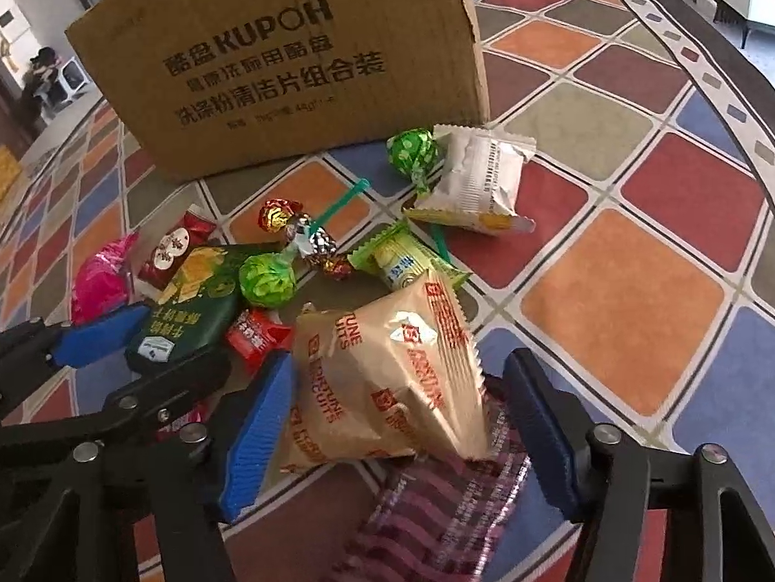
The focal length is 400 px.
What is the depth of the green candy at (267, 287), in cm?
17.0
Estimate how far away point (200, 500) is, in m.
0.052
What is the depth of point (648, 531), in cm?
8.0
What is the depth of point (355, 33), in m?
0.165
